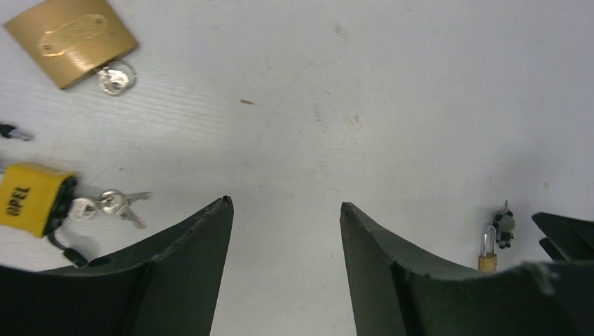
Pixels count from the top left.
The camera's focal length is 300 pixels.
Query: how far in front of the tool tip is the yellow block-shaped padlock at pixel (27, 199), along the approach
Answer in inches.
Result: Around 1.3 inches
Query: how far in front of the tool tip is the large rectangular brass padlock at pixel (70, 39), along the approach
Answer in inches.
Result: Around 5.0 inches
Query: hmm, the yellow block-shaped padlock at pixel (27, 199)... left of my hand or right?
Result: Left
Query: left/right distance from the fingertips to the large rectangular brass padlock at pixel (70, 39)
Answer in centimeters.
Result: Left by 15.8 centimeters
